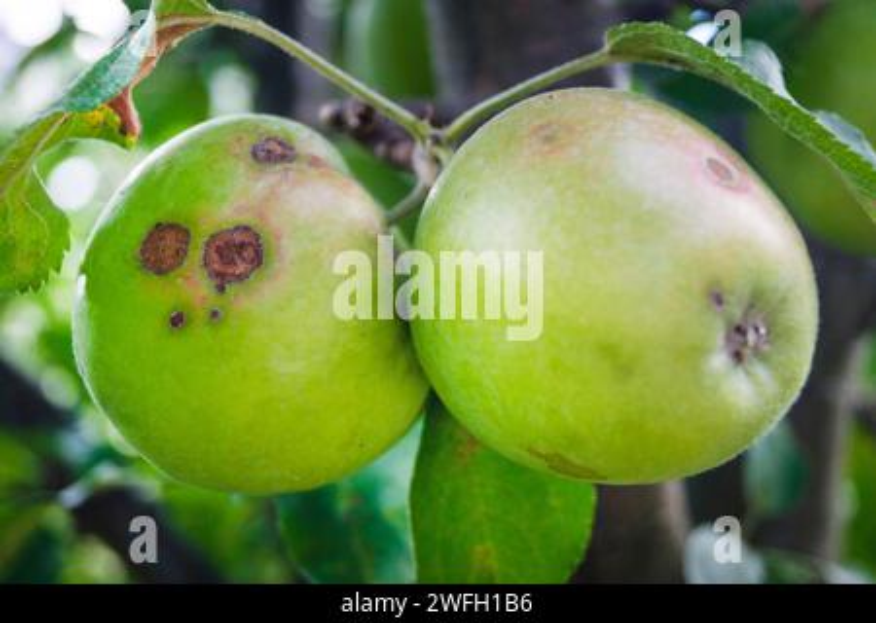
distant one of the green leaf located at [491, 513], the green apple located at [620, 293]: green leaf
